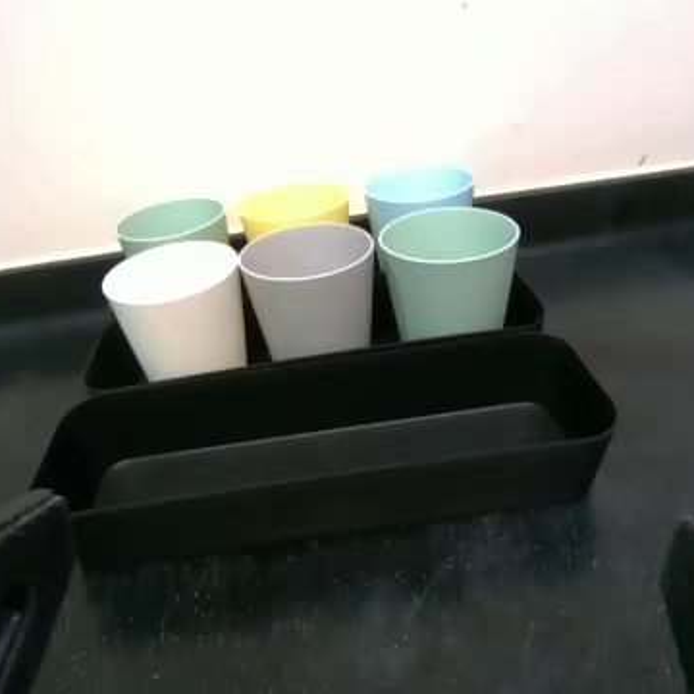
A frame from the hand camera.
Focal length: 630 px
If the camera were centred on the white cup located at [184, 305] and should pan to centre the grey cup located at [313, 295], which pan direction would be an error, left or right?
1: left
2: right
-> 1: left
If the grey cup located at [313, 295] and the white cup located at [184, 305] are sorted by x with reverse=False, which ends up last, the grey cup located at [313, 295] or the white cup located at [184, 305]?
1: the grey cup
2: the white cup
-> 1: the grey cup
